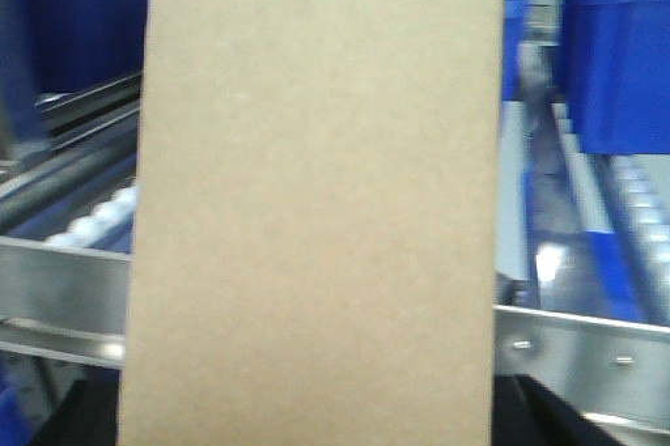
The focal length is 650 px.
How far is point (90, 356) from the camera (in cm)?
49.1
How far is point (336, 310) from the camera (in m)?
0.09
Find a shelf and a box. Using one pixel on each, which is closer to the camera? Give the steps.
Shelf: at (607, 356), depth ≈ 39.1 cm
Box: at (306, 253), depth ≈ 8.5 cm
Depths: 8.5 < 39.1
Closer to the camera: box
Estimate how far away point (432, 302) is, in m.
0.09
